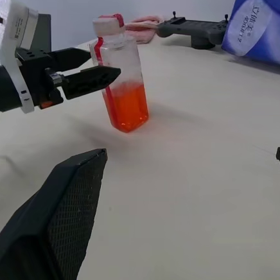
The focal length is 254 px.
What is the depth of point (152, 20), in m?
0.828
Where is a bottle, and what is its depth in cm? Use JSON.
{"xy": [122, 75], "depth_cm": 34.4}
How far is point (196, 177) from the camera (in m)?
0.294
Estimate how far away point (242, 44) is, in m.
0.513
